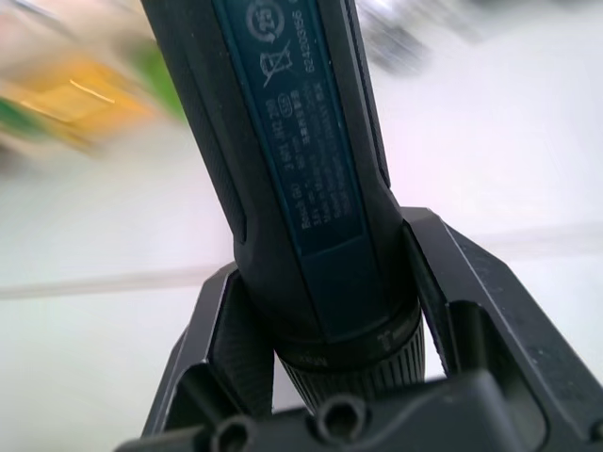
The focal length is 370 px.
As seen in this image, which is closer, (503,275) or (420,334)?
(503,275)

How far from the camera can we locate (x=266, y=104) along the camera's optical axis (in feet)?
0.188

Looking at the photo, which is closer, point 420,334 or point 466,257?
point 466,257

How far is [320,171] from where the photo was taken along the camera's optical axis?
0.061 metres

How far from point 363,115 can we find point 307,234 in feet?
0.072

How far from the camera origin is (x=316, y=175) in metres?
0.061

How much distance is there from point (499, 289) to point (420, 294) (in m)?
0.015

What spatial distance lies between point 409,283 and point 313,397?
0.033m

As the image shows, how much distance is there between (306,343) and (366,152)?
3.9 centimetres

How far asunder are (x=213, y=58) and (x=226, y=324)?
0.045 meters

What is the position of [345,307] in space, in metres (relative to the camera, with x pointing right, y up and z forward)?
(0.008, -0.016, 0.069)

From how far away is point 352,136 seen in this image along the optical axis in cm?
6.1

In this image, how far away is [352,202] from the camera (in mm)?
64

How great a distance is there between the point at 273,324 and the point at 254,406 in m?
0.016

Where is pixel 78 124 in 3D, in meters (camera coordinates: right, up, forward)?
(-0.208, 0.091, 0.337)

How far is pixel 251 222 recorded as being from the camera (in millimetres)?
64

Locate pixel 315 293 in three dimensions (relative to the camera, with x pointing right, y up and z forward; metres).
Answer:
(0.002, -0.013, 0.068)

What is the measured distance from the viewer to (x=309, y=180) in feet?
0.200

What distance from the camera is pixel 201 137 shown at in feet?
0.202

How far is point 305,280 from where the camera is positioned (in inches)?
2.63
